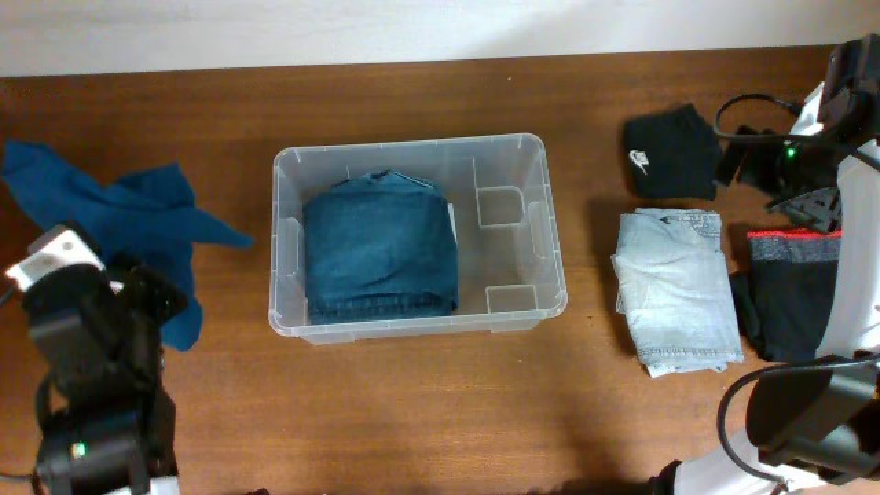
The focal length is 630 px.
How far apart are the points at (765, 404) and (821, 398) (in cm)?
7.6
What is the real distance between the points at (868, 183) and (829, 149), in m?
0.095
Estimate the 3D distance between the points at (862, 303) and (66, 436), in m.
0.573
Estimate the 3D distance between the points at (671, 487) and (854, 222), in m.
0.356
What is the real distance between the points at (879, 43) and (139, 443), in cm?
69.0
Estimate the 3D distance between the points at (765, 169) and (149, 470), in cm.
63.9
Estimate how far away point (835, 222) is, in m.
0.677
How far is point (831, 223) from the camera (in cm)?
67.7
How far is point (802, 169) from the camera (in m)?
0.608
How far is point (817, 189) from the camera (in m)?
0.615
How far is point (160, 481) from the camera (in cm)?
45.0
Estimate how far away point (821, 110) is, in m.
0.604
